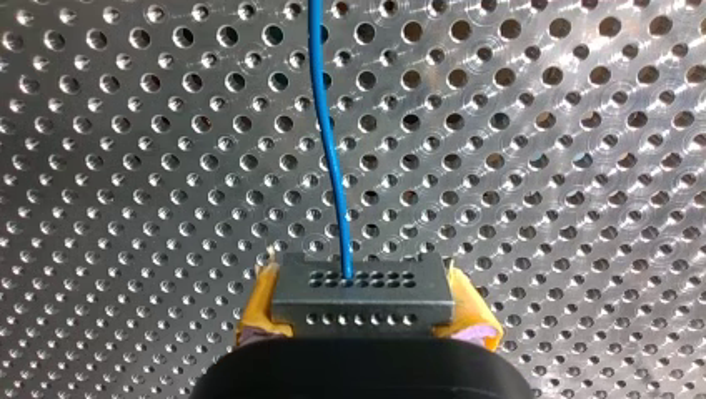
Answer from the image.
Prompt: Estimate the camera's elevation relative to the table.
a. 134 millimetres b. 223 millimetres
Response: b

